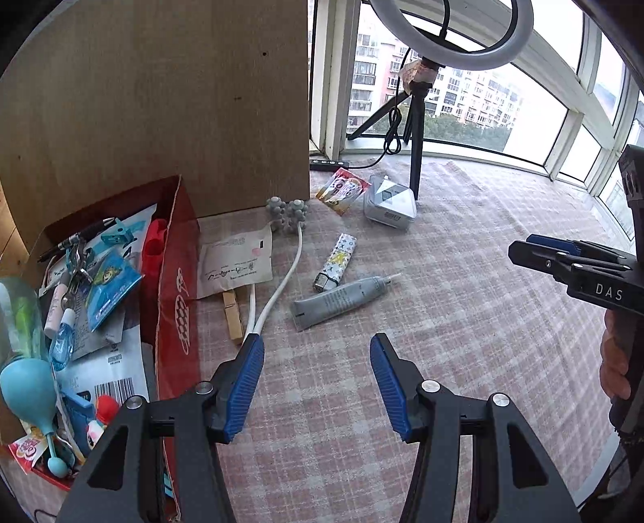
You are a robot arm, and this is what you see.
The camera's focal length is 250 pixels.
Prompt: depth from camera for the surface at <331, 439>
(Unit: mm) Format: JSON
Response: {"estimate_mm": 164}

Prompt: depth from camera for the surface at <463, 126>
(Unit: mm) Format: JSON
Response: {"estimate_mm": 480}

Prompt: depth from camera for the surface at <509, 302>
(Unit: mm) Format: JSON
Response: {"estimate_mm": 258}

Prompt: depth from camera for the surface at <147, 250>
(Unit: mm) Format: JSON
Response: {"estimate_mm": 147}

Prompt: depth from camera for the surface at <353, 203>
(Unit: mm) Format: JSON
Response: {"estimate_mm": 348}

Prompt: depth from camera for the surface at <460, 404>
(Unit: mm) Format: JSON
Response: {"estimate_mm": 64}

